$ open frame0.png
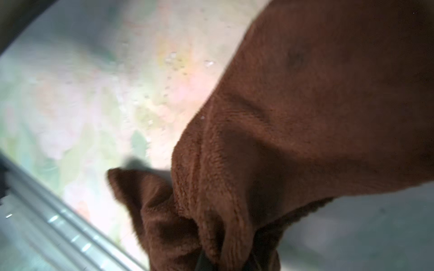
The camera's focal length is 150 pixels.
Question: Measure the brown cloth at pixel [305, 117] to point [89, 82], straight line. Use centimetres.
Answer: 18.8 cm.

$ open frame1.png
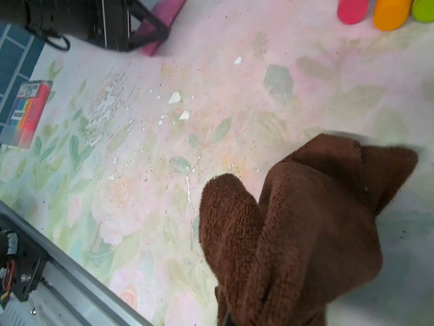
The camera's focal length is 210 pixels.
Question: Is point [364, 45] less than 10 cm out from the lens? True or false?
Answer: False.

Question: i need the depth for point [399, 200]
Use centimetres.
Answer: 14.3 cm.

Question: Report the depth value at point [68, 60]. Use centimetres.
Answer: 49.2 cm.

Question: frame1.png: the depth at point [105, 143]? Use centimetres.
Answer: 35.2 cm.

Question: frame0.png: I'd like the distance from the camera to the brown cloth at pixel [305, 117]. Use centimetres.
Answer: 8.0 cm.

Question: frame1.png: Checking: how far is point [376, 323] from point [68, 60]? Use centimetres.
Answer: 63.2 cm.

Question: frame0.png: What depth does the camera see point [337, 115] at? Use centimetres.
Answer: 7.6 cm.

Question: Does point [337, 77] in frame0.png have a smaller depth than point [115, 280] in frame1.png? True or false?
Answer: True.

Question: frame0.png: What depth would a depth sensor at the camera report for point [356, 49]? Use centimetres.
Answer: 7.2 cm.

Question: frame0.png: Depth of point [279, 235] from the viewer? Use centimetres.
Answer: 9.0 cm.

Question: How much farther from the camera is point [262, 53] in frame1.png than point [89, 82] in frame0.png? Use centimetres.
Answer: 9.8 cm.

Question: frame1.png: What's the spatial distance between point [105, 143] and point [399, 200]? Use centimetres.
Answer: 37.8 cm.

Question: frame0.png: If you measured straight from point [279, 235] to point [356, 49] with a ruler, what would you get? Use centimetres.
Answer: 9.9 cm.

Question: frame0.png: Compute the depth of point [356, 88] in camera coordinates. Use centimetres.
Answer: 7.3 cm.

